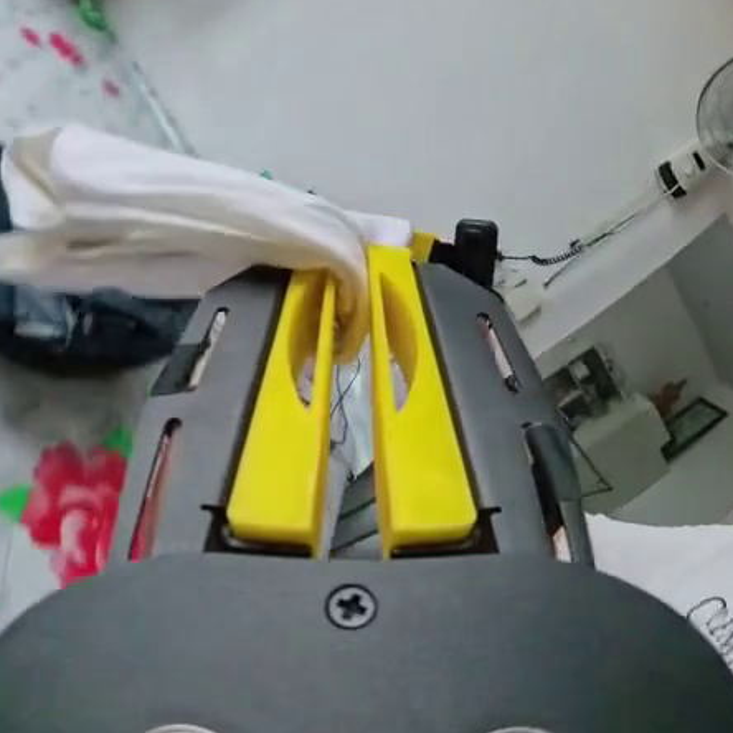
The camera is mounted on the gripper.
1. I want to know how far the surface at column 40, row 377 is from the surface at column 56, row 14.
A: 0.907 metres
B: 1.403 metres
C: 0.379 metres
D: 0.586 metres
B
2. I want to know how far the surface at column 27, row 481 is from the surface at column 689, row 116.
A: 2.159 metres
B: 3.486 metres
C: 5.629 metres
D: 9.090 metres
A
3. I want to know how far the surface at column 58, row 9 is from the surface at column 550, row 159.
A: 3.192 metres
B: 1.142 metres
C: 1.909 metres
C
